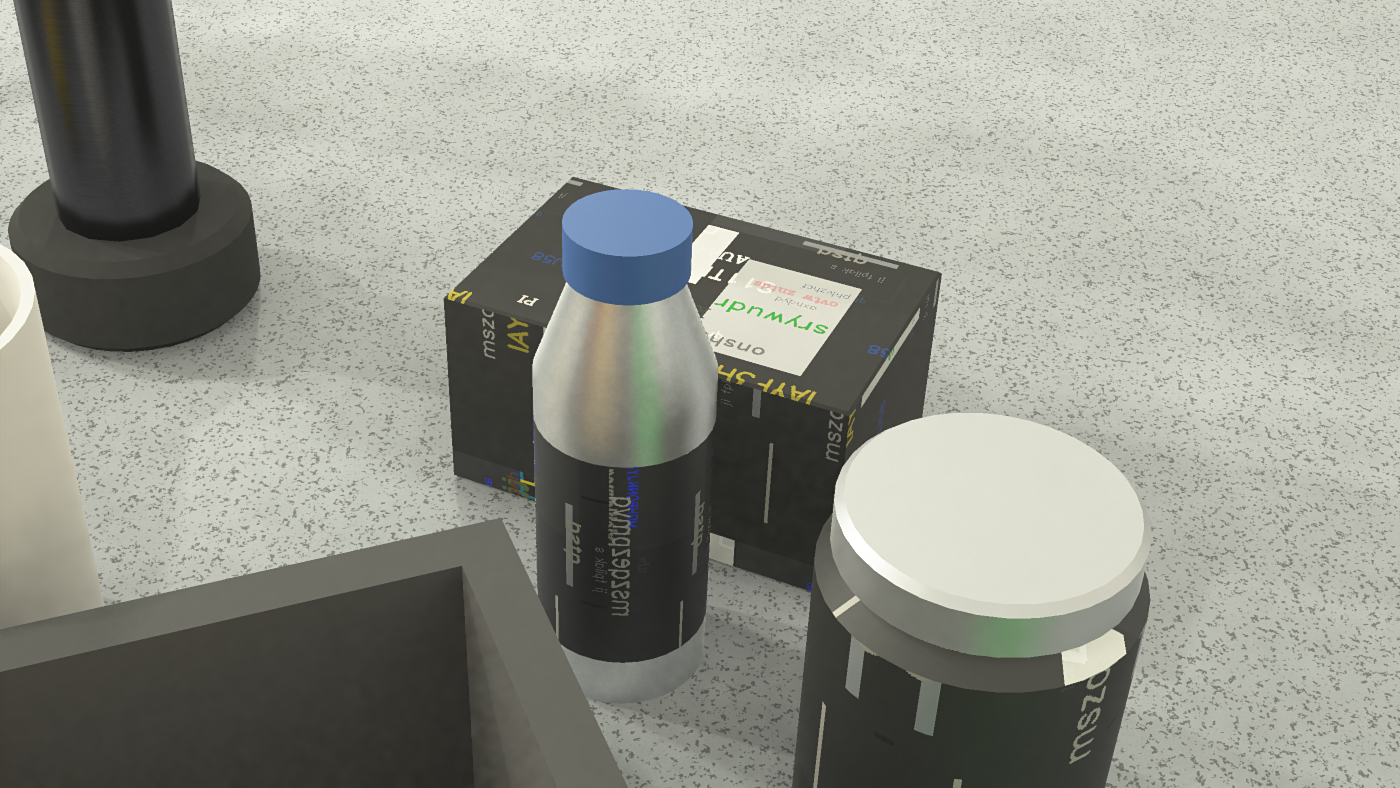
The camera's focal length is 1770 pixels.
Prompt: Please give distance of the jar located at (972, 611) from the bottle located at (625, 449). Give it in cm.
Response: about 9.9 cm

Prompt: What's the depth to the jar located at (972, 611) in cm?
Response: about 35.7 cm

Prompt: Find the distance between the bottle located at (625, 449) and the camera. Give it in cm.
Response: about 41.6 cm

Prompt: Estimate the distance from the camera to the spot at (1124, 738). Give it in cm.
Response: about 46.3 cm

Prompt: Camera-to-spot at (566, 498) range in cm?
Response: about 43.1 cm

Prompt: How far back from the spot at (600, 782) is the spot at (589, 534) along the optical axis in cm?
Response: about 8.7 cm

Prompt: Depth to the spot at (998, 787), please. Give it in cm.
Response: about 38.2 cm

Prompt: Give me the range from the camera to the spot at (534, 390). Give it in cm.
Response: about 42.7 cm

